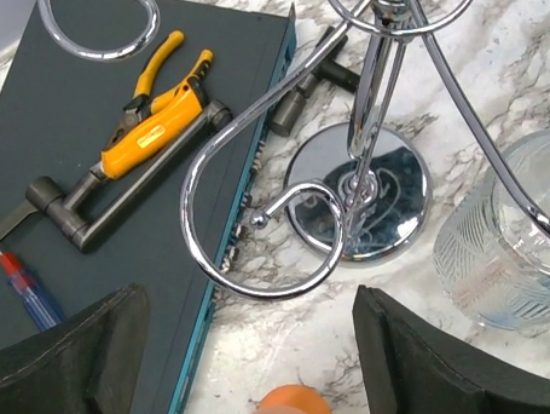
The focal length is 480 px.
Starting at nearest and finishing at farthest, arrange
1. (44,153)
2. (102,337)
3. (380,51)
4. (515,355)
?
(102,337) → (380,51) → (515,355) → (44,153)

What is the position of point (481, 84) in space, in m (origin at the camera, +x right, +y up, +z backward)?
(0.212, 0.126, -0.495)

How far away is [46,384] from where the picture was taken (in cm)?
8.1

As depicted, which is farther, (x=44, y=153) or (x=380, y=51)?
(x=44, y=153)

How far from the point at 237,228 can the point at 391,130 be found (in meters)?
0.181

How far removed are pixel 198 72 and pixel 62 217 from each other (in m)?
0.192

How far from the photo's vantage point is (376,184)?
18.28 inches

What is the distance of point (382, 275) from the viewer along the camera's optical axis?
1.515 ft

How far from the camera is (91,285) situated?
17.73 inches

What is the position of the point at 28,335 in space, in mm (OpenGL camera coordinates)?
(-237, -124, -443)

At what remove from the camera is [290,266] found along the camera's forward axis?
0.475 metres

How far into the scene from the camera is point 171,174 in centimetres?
46.6

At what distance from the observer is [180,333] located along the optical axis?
0.430 m

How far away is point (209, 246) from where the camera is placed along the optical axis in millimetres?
446

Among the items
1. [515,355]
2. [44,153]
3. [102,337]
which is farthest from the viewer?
[44,153]

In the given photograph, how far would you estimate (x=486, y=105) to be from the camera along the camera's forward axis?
48.8cm

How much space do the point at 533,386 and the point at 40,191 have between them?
0.463m

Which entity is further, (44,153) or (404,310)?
(44,153)

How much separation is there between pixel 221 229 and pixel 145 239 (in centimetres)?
7.5

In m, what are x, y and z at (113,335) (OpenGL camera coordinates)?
(-0.040, -0.032, -0.115)

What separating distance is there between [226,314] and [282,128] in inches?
7.61

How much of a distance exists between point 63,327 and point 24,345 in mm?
11

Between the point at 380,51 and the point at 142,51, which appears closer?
the point at 380,51
